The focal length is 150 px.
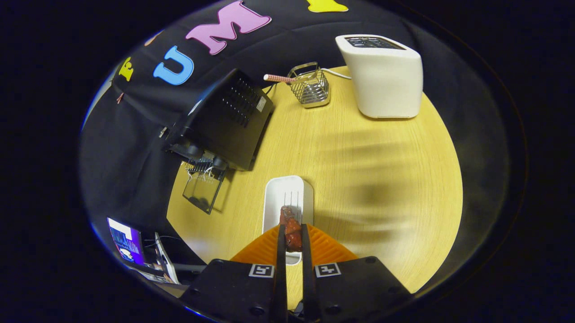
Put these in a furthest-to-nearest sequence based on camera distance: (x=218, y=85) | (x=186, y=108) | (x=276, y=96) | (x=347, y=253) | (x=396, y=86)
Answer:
1. (x=186, y=108)
2. (x=276, y=96)
3. (x=218, y=85)
4. (x=396, y=86)
5. (x=347, y=253)

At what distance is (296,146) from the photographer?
320mm

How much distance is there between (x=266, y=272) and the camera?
0.059 m

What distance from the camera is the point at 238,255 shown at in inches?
3.20

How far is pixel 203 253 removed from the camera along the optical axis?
1.121 ft

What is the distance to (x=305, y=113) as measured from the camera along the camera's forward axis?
0.350 meters

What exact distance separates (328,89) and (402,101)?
0.196m

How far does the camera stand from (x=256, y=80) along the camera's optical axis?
1.963 feet

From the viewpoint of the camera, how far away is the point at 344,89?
1.049 feet

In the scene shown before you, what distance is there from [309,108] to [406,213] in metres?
0.343

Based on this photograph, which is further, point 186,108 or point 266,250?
point 186,108

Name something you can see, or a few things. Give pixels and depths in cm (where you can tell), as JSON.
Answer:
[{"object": "black toaster oven", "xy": [224, 121], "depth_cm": 27.2}, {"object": "white pop-up toaster", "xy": [382, 76], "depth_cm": 15.8}, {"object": "round wooden table", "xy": [359, 170], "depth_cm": 22.8}, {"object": "striped straw-like stick", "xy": [278, 78], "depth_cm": 25.8}, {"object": "white rectangular tray", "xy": [289, 193], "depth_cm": 26.5}, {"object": "small wire basket", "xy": [310, 85]}]

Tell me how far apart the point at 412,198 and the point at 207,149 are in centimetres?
36.6

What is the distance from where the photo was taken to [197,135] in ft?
0.731

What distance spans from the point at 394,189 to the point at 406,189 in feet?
0.070

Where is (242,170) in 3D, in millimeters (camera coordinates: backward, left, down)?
(-346, 119, 8)

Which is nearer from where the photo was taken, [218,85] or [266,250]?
[266,250]

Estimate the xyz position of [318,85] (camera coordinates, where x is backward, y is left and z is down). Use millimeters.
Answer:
(-303, -67, -231)
